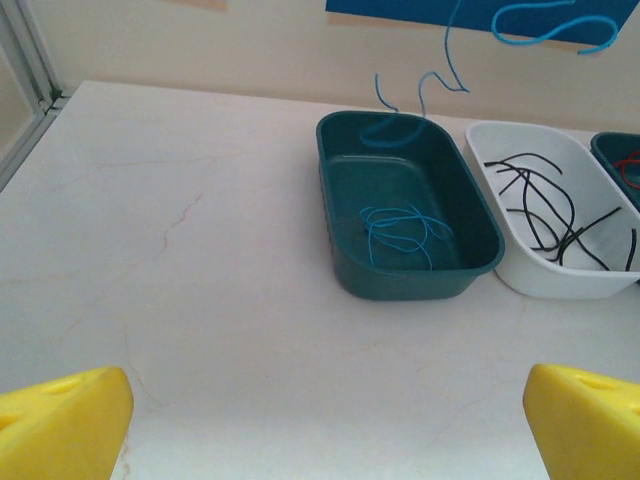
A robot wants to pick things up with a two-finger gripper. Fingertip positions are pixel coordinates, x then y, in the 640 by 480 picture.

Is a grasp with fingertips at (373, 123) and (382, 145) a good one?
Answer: Yes

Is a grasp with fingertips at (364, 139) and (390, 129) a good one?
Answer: No

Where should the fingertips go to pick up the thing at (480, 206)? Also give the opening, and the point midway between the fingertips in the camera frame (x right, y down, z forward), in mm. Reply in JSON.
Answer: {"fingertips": [[307, 214], [340, 213]], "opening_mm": 34, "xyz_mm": [3, -26, 399]}

